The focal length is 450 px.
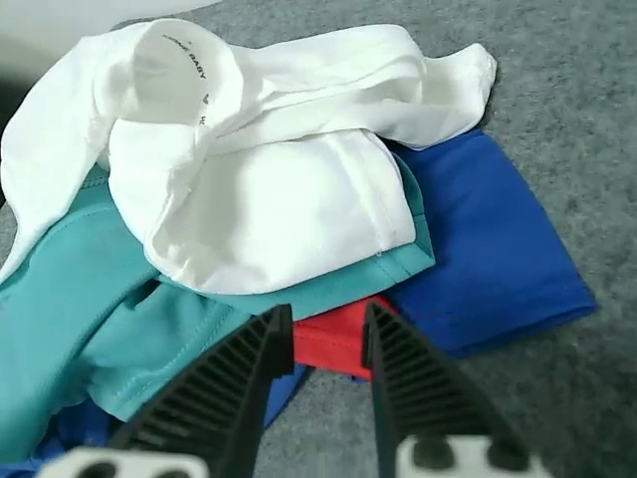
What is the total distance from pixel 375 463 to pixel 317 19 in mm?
329

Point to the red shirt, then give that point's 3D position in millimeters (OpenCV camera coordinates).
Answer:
(328, 344), at (5, 45, 194)

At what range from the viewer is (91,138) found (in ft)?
0.607

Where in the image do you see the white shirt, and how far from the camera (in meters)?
(279, 179), 0.190 meters

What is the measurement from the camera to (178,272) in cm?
16.4

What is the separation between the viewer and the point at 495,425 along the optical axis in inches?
3.27

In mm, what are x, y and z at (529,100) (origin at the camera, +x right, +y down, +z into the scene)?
(115, -75, 243)

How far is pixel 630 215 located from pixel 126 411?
0.764ft

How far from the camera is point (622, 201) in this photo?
196 mm

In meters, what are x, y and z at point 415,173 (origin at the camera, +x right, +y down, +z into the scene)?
(0.049, -0.033, 0.224)

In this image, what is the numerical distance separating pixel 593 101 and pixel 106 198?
240mm

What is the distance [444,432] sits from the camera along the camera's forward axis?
0.267 feet

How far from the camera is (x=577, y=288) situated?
18.0 centimetres

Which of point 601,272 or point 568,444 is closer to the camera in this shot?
point 568,444

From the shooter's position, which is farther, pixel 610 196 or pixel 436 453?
pixel 610 196

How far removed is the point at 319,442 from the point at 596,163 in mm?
179

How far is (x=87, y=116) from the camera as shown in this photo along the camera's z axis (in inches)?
7.21

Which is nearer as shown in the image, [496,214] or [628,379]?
[628,379]

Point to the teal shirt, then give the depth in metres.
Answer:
(80,298), 0.177 metres

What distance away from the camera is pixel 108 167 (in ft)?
0.638
